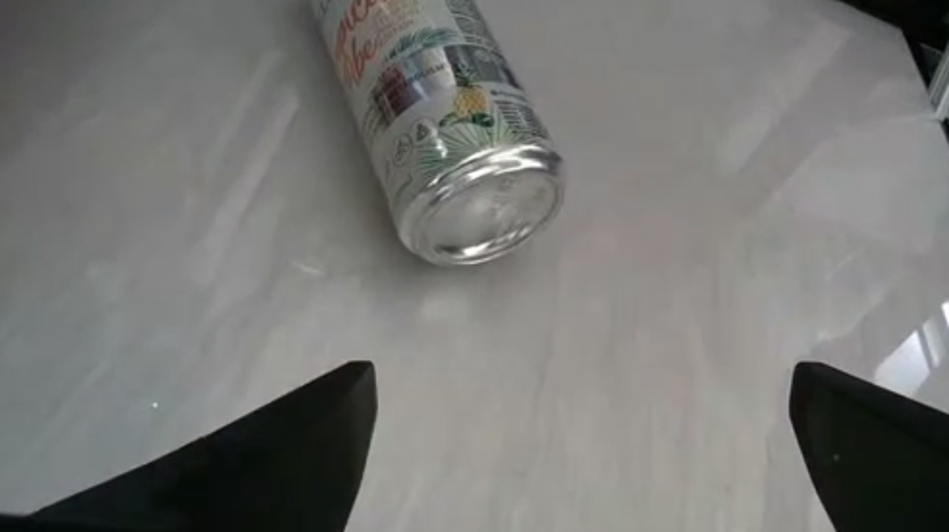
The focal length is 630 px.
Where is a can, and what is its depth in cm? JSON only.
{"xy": [450, 126], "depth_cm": 18.1}
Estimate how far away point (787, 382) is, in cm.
24.8
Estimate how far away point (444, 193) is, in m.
0.180
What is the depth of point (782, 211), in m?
0.311
